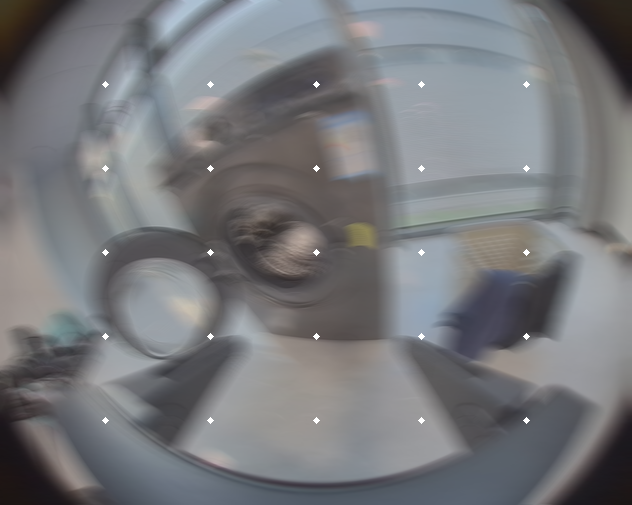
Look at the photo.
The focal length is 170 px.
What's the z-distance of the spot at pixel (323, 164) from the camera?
0.289 metres

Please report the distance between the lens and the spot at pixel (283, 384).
0.557 metres

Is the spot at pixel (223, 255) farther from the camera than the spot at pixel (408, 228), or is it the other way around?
the spot at pixel (408, 228)

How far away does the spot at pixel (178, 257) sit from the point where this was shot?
0.409 metres

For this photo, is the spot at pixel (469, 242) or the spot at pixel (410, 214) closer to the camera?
the spot at pixel (469, 242)

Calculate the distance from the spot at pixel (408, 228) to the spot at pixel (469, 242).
0.656 metres

